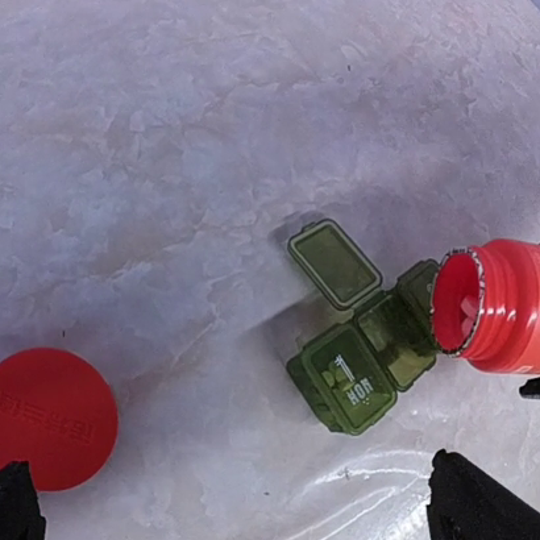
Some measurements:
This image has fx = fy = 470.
Input: If the cap located at (46, 412) were moved to the opposite side of the gripper, would it then be to the left of the gripper from the camera's view?
Output: no
Input: Would shoving the bottle located at (518, 307) leftward bring it closer to the middle of the picture?
Output: yes
Input: If the bottle located at (518, 307) were slid straight up to the top edge of the photo, would it still be in the right half?
Output: yes
Input: Would the cap located at (46, 412) survive a crop that discards everything to the left of the gripper?
Output: no
